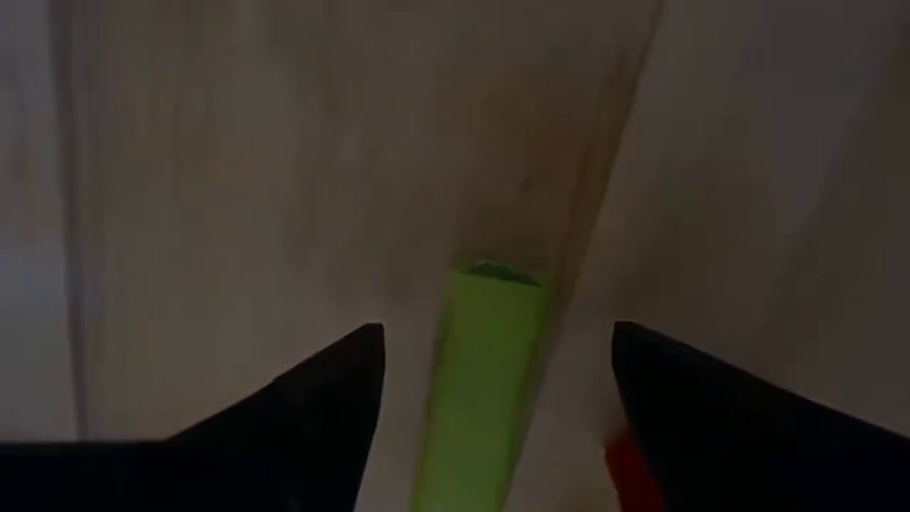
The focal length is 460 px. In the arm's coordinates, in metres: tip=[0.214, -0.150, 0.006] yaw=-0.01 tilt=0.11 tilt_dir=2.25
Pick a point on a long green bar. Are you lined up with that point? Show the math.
Long green bar: at (484, 377)
Going straight down, the gripper lands at: (500, 325)
Offset right in the picture ≈ -0.004 m
Offset up in the picture ≈ -0.016 m
Picture right, in the arm's axes = (cos(yaw), sin(yaw)) = (cos(-0.01), sin(-0.01)) = (1.000, -0.010)
Picture up, in the arm's axes = (-sin(yaw), cos(yaw)) = (0.010, 1.000)
Move = offset right × picture right + offset up × picture up = -0.004 × (1.000, -0.010) + (-0.016) × (0.010, 1.000) = (-0.004, -0.016) m
Target = tip + move = (0.214, -0.150) + (-0.004, -0.016) = (0.210, -0.166) m
Length of the move = √((-0.004)² + (-0.016)²) = 0.016 m
Lined up (within 0.02 m)? 0.016 < 0.02, so yes
